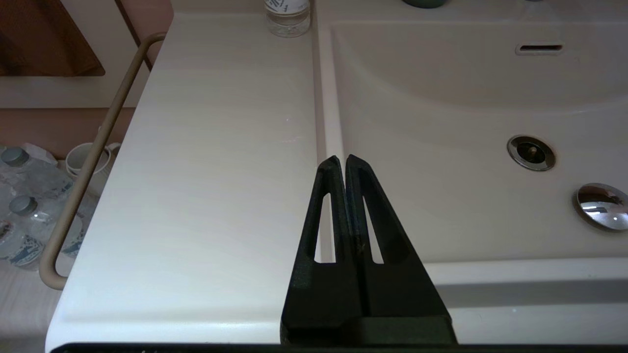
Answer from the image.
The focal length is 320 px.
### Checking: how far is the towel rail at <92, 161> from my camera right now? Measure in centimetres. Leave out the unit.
32.5

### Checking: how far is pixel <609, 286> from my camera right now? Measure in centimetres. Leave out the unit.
24.3

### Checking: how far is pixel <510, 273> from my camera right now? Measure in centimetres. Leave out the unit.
23.4

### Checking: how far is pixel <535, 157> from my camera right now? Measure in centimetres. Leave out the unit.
44.9

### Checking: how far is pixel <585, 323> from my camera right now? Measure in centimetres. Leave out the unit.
25.9

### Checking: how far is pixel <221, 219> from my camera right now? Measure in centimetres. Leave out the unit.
28.4

